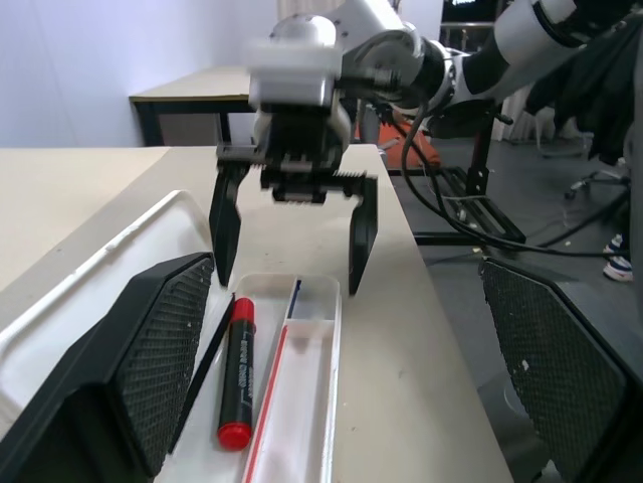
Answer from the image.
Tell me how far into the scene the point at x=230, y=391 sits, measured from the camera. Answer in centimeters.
About 22.4 cm
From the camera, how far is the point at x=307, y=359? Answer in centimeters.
About 25.7 cm
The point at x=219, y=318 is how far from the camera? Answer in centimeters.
About 29.0 cm
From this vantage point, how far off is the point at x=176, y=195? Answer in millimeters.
About 256 mm
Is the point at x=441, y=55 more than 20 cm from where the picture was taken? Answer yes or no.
Yes
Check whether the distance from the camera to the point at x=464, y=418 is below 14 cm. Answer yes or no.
No
